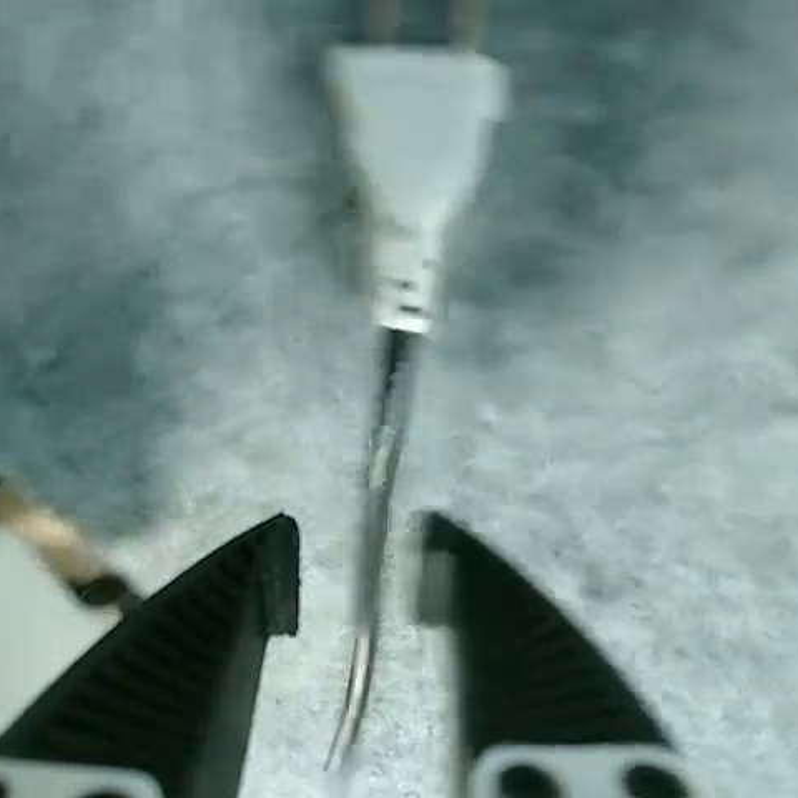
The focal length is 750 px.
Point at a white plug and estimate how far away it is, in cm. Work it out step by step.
Location: (418, 108)
Edges: (418, 49), (418, 333)
Span in pixels = 333 - 49 = 284 px
Actual span: about 4.8 cm
Depth = focal length * actual span / span in pixels = 750 * 4.8 / 284 = 12.7 cm
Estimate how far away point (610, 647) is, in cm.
17.1
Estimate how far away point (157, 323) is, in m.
0.14
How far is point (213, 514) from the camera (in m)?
0.17
